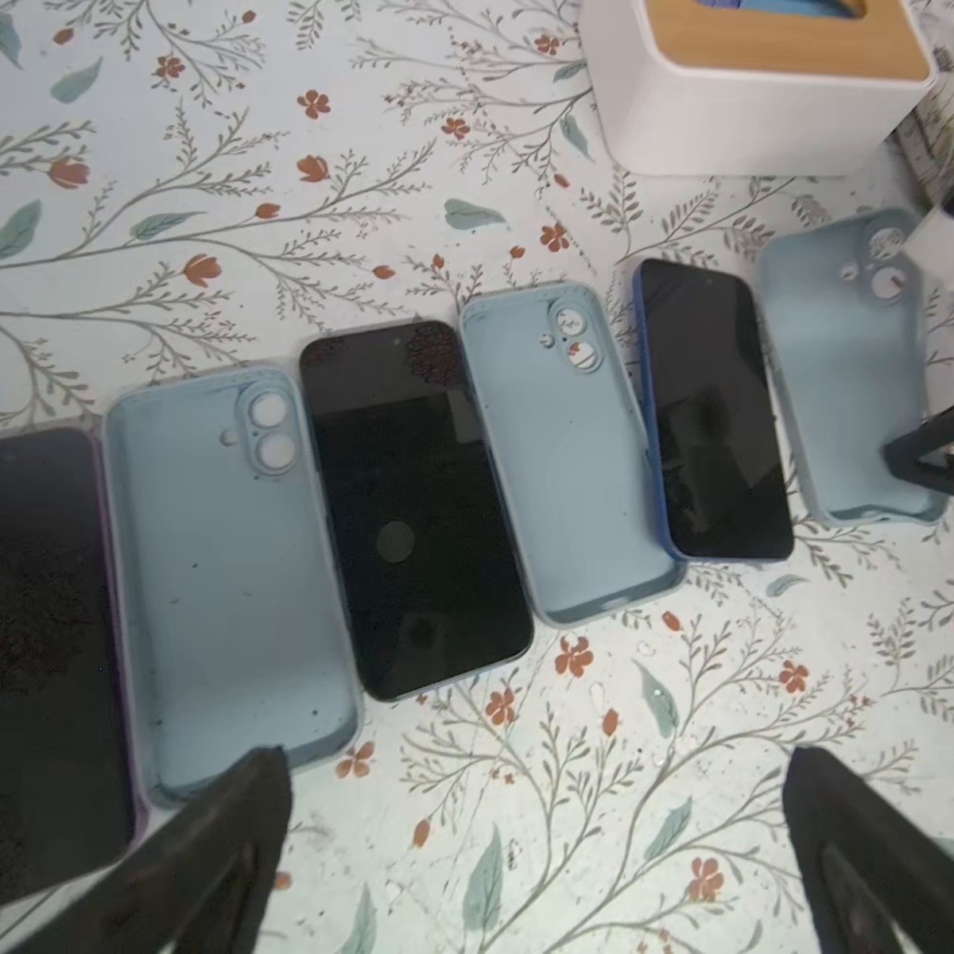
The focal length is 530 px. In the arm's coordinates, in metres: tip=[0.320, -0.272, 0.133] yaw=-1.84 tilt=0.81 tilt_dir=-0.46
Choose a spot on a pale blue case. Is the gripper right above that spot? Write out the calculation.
Pale blue case: at (564, 425)
Going straight down, the gripper lands at: (483, 713)
Offset right in the image: about 0.034 m
Offset up in the image: about 0.118 m
Image right, in the arm's axes = (cos(yaw), sin(yaw)) = (cos(-1.84), sin(-1.84)) = (-0.266, -0.964)
Image up, in the arm's axes = (-sin(yaw), cos(yaw)) = (0.964, -0.266)
Move = offset right * image right + offset up * image up = 0.034 * (-0.266, -0.964) + 0.118 * (0.964, -0.266) = (0.105, -0.064) m
New position = tip + move = (0.320, -0.272) + (0.105, -0.064) = (0.425, -0.336) m
Distance to move = sqrt(0.105^2 + (-0.064)^2) = 0.123 m
Lined up (within 0.02 m)? 0.123 >= 0.02, so no
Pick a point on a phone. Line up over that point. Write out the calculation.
Phone: at (442, 621)
Going straight down, the gripper lands at: (483, 713)
Offset right in the image: about -0.018 m
Offset up in the image: about 0.034 m
Image right, in the arm's axes = (cos(yaw), sin(yaw)) = (cos(-1.84), sin(-1.84)) = (-0.266, -0.964)
Image up, in the arm's axes = (-sin(yaw), cos(yaw)) = (0.964, -0.266)
Move = offset right * image right + offset up * image up = -0.018 * (-0.266, -0.964) + 0.034 * (0.964, -0.266) = (0.038, 0.008) m
New position = tip + move = (0.320, -0.272) + (0.038, 0.008) = (0.358, -0.264) m
Distance to move = sqrt(0.038^2 + 0.008^2) = 0.039 m
Lined up already (within 0.02 m)? 0.039 >= 0.02, so no
